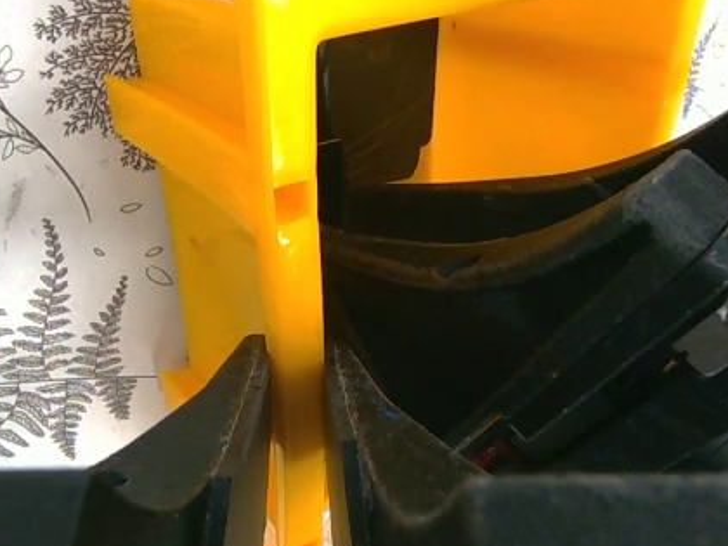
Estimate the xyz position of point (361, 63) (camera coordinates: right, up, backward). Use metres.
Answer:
(-0.001, 0.061, -0.199)

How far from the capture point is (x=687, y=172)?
105 millimetres

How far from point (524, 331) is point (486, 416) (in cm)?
1.8

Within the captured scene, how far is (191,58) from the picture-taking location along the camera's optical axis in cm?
13.2

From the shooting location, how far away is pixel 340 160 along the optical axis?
0.204 meters

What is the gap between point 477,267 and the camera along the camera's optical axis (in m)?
0.131

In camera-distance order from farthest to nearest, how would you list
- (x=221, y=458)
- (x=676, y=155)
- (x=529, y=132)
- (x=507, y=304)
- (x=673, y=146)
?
(x=529, y=132), (x=673, y=146), (x=507, y=304), (x=676, y=155), (x=221, y=458)

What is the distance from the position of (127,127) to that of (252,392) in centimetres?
8.4

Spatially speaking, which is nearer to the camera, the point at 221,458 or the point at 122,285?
the point at 221,458

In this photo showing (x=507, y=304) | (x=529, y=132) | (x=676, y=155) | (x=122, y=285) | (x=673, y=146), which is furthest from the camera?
(x=529, y=132)

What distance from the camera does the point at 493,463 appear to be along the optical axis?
0.138 meters

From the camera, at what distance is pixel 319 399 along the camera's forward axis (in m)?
0.137

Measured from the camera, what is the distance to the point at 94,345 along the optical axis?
0.620 feet

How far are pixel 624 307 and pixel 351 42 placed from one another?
4.75 inches

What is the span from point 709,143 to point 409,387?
0.269 feet

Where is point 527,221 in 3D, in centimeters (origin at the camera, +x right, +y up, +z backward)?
(4.0, 1.3, -17.1)

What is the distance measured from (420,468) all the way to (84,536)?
0.052 meters

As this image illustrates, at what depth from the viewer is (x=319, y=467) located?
148 mm

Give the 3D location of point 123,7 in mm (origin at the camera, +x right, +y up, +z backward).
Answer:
(-57, 63, -157)

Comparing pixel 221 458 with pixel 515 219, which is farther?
pixel 515 219

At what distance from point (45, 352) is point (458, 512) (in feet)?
0.559

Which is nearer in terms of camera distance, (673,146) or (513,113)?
(673,146)

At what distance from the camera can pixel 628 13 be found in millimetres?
171
